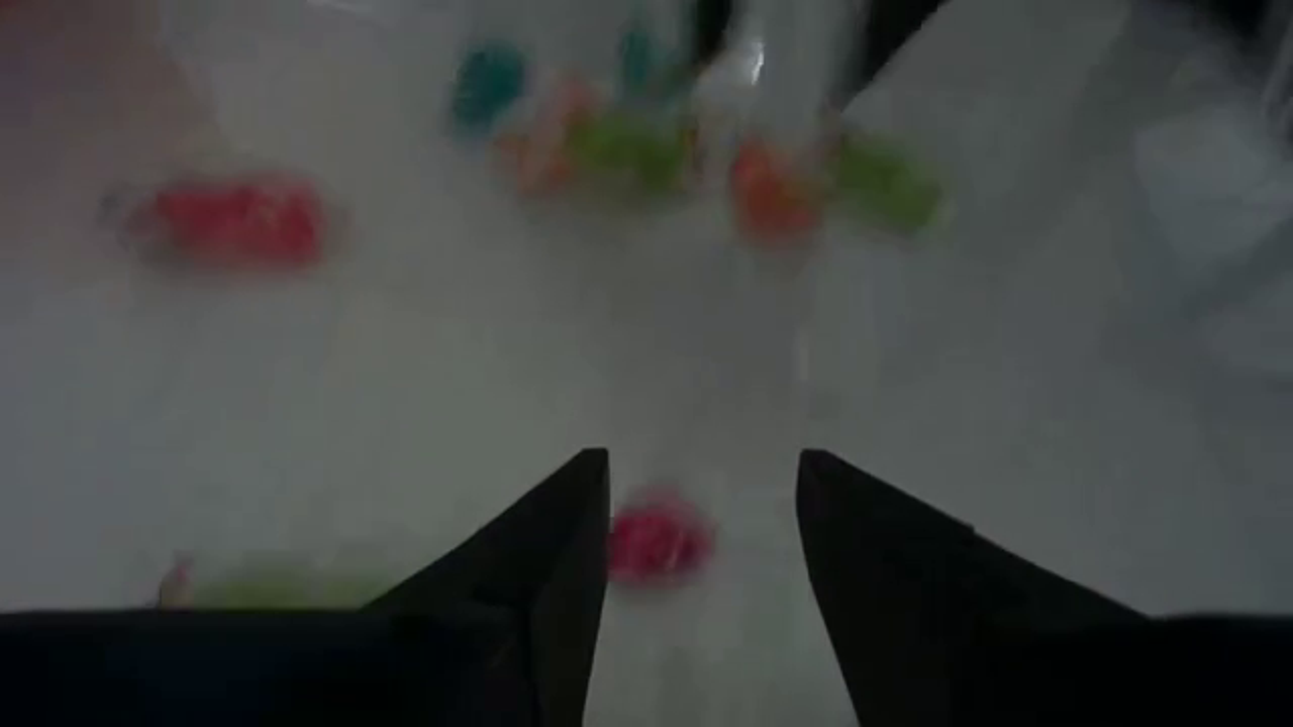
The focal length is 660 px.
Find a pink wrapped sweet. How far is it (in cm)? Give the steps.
Location: (657, 544)
Endpoints: (661, 489), (661, 586)
Apparent size = 586 - 489 = 97 px
Physical size ≈ 2.5 cm
Depth = focal length × physical size / apparent size = 660 × 2.5 / 97 = 17.0 cm
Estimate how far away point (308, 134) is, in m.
0.238
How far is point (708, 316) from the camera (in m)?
0.212
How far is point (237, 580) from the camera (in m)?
0.152
